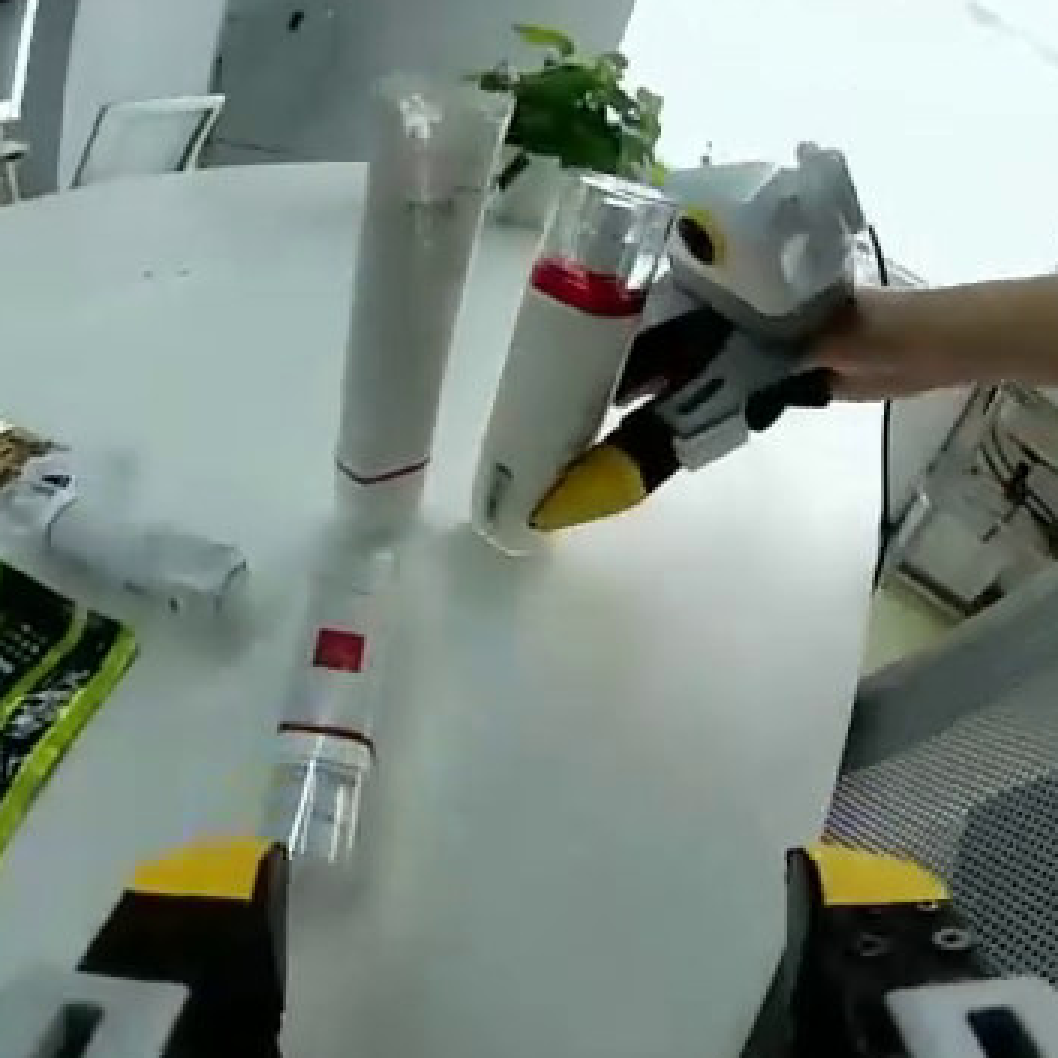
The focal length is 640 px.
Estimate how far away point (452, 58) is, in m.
2.060
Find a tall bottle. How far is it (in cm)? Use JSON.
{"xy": [602, 241], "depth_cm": 19.8}
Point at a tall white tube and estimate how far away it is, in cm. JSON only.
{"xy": [437, 133], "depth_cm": 17.1}
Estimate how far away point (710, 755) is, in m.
0.233
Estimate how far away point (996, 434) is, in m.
1.630
